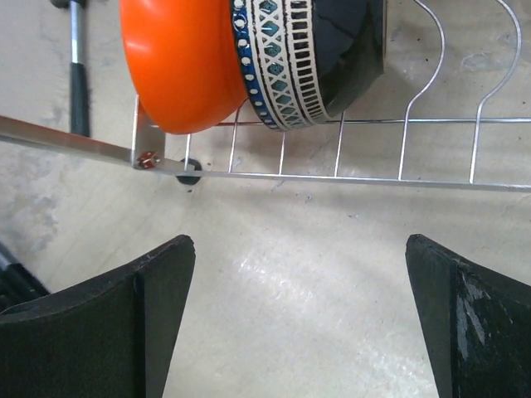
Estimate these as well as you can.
Would you need to slide right to line up with the orange bowl near 176,31? Reply YES or NO.
NO
I want to know how far the orange bowl near 176,31 is from the camera.
171 millimeters
